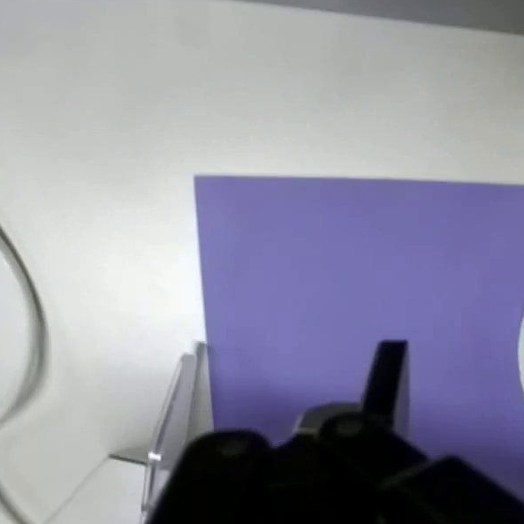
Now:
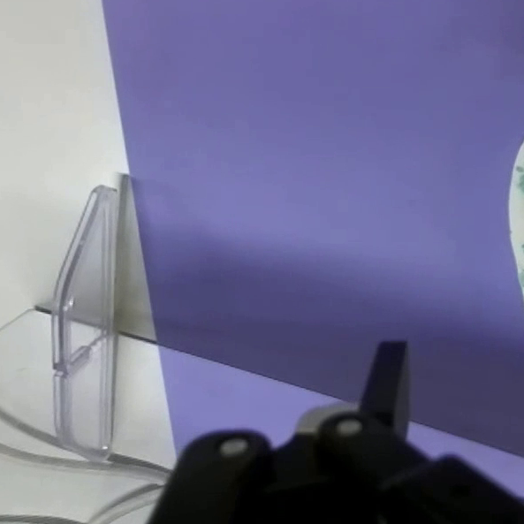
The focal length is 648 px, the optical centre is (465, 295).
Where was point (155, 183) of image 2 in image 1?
[229, 349]
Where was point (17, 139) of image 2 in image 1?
[112, 319]
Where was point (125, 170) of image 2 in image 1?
[203, 339]
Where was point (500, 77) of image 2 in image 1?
[507, 259]
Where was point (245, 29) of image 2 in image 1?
[310, 231]
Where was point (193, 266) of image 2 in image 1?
[255, 414]
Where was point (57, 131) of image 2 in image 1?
[148, 311]
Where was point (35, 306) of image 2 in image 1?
[110, 454]
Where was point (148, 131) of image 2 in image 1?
[225, 308]
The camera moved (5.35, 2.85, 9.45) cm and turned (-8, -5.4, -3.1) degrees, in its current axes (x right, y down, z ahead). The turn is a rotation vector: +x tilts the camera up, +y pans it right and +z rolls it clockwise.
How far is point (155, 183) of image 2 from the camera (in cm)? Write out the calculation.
Same point in image 1: (229, 349)
Lens distortion: small
Without the rotation = (229, 349) rotated by (8, 5.4, 3.1) degrees = (296, 247)
Parallax in x = 296 - 155 = 141 px
Pixels from centre = 296 - 465 = -169 px
Depth = (focal length × move right - pixels from centre × move ahead) / parallax = (648 × 5.35 - (-169) × 9.45) / 141 = (3466.8 - (-1597.05)) / 141 = 5063.85 / 141 = 35.9 cm
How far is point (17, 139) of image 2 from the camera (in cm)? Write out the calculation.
Same point in image 1: (112, 319)
Lens distortion: small
Without the rotation = (112, 319) rotated by (8, 5.4, 3.1) degrees = (187, 212)
Parallax in x = 187 - 17 = 170 px
Pixels from centre = 187 - 465 = -278 px
Depth = (focal length × move right - pixels from centre × move ahead) / parallax = (648 × 5.35 - (-278) × 9.45) / 170 = (3466.8 - (-2627.1)) / 170 = 6093.9 / 170 = 35.8 cm
